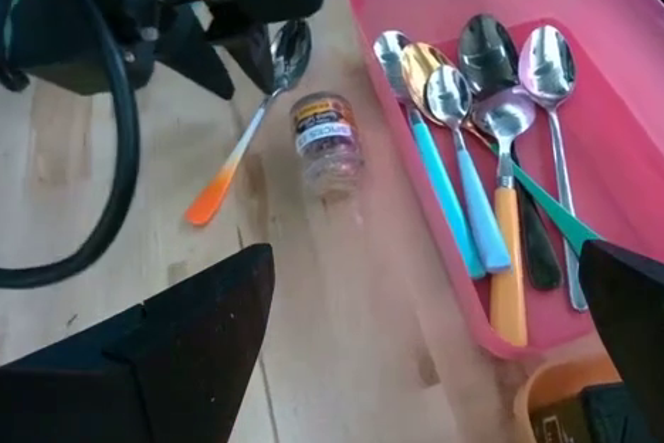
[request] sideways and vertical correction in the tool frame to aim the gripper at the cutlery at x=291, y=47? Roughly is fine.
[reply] left: 9 centimeters; up: 3 centimeters
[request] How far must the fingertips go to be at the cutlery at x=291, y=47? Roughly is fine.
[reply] 27 centimeters
